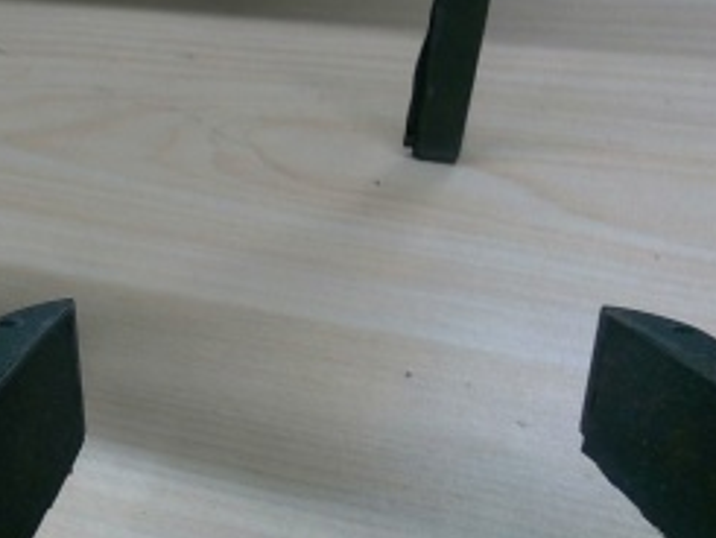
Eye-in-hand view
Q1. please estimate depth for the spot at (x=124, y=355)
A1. 6.3 inches.

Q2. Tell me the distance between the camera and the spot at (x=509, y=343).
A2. 6.6 inches.

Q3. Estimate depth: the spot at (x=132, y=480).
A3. 5.5 inches.

